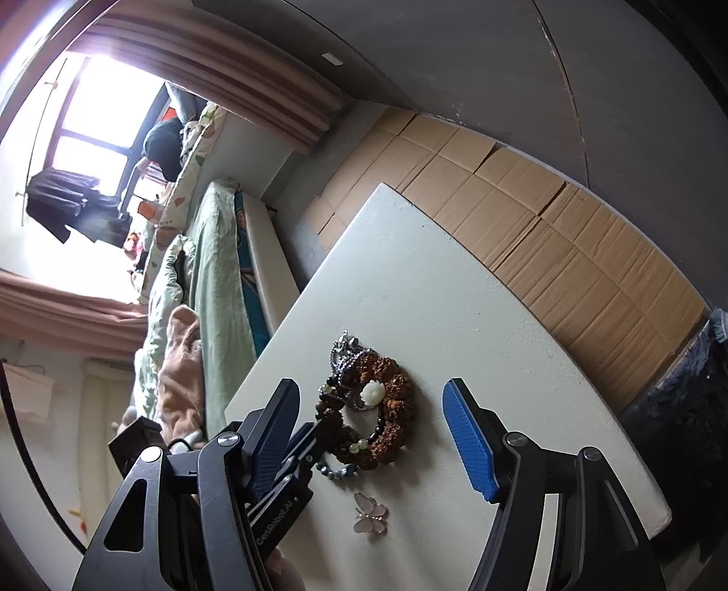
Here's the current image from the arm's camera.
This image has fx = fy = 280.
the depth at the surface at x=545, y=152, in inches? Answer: 19.4 inches
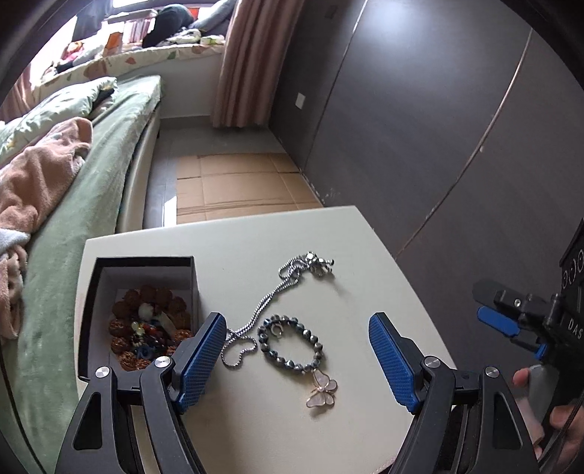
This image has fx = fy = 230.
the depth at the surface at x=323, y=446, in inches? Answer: 5.6 inches
